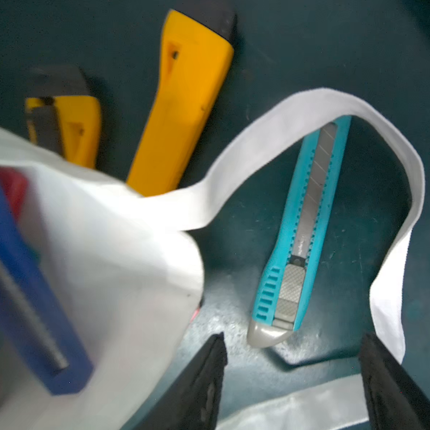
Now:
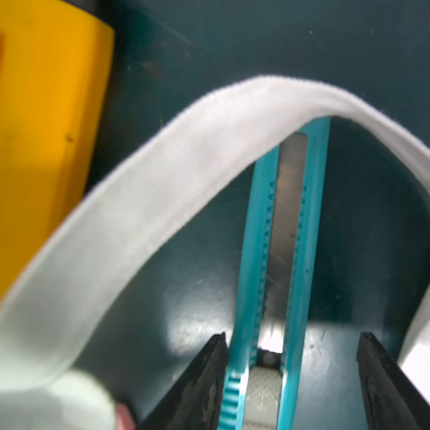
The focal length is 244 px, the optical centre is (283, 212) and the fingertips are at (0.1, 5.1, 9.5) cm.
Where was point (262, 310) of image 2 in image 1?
[297, 229]
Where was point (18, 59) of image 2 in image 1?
[184, 60]
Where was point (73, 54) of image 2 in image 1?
[214, 62]
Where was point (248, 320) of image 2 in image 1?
[288, 233]
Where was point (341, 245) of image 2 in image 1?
[348, 196]
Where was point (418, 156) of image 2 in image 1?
[401, 143]
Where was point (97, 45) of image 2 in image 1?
[226, 58]
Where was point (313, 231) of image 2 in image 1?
[334, 181]
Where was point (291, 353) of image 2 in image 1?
[312, 258]
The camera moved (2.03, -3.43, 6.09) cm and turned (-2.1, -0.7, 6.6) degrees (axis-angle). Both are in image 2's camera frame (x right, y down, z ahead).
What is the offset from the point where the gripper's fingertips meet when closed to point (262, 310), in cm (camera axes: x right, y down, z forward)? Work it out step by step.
Match in image 1: (297, 229)
Lens distortion: small
Without the rotation = (297, 229) rotated by (2.1, 0.7, -6.6) degrees = (301, 218)
Shift in y = 218 - 310 = -92 px
Pixels from centre = 218 - 212 = 6 px
Depth = (focal length * move down - pixels from centre * move ahead) / shift = (244 * (-3.43) - 6 * 6.09) / (-92) = (-836.92 - 36.54) / (-92) = -873.46 / (-92) = 9.5 cm
Right of the camera ~ -0.8 cm
Down from the camera ~ 3.6 cm
Offset = (right, down, depth) - fingertips = (-0.8, 3.6, 9.5) - (0.1, 5.1, 9.5) = (-0.9, -1.5, 0.0) cm
Between the fingers? maybe
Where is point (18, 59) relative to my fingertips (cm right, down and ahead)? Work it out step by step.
Match in image 1: (184, 60)
Lens distortion: small
Without the rotation = (184, 60) rotated by (2.1, 0.7, -6.6) degrees = (168, 61)
Shift in x = 168 - 18 = 150 px
Pixels from centre = 168 - 283 = -115 px
Depth = (focal length * move right - pixels from centre * move ahead) / shift = (244 * 2.03 - (-115) * 6.09) / 150 = (495.32 - (-700.35)) / 150 = 1195.67 / 150 = 8.0 cm
Right of the camera ~ -8.7 cm
Down from the camera ~ -4.7 cm
Offset = (right, down, depth) - fingertips = (-8.7, -4.7, 8.0) - (0.1, 5.1, 9.5) = (-8.8, -9.8, -1.5) cm
Between the fingers? no
